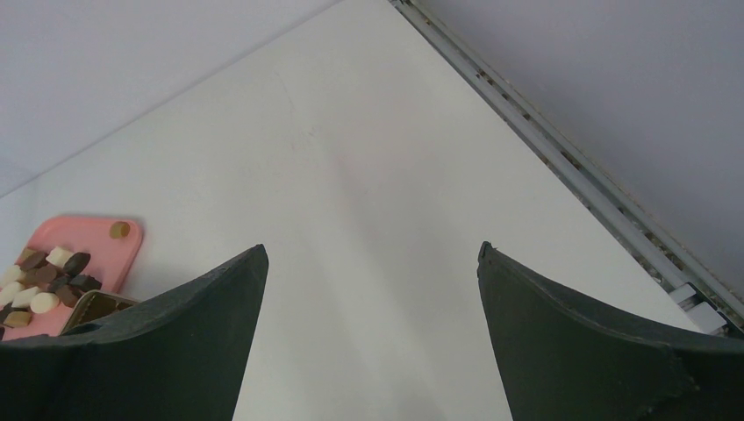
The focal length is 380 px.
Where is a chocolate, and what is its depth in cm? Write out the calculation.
Position in the image: (34, 260)
Endpoints: (20, 267), (46, 255)
Size in pixels = sqrt((46 - 20)^2 + (267 - 255)^2) = 29 px
True size: about 3.9 cm
Depth = focal length * true size / size in pixels = 380 * 3.9 / 29 = 51.1 cm
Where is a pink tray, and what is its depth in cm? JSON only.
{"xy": [75, 232], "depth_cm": 57.0}
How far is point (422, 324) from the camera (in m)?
0.369
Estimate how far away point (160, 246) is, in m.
0.511
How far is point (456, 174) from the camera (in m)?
0.436
